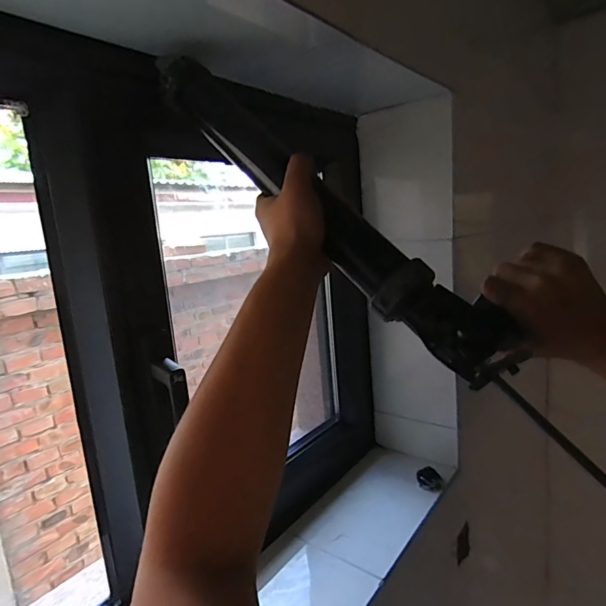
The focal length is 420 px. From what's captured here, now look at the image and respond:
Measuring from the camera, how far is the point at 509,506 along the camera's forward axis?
6.767 ft

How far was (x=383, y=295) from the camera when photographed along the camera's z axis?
379mm

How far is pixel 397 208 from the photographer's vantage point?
92.5cm

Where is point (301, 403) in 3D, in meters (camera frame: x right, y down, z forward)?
(-0.003, 0.279, 1.171)

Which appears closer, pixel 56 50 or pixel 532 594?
pixel 56 50

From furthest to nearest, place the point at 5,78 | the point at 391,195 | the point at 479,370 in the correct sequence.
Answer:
the point at 391,195 > the point at 5,78 > the point at 479,370

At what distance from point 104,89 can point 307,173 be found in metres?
0.281

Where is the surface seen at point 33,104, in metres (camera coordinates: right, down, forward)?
(-0.294, -0.216, 0.460)

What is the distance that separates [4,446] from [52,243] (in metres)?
1.453

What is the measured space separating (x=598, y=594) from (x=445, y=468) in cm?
172.2

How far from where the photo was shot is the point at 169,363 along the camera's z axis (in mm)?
538

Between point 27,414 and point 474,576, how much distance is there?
2.156m

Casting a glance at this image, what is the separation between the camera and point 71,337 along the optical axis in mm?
521

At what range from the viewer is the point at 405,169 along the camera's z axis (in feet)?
2.917

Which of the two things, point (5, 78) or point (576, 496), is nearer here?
point (5, 78)

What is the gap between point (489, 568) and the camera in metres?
2.052

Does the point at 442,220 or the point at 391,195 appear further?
the point at 391,195

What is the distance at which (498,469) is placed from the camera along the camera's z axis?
6.864 feet

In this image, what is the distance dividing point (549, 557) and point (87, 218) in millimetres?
2423

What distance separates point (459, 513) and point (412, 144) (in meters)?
1.980

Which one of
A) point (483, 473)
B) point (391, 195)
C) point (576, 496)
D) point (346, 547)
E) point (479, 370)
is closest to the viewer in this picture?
point (479, 370)

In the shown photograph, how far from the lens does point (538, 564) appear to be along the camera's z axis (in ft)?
6.551

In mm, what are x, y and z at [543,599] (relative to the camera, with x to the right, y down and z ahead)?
(1128, 1394, 1985)
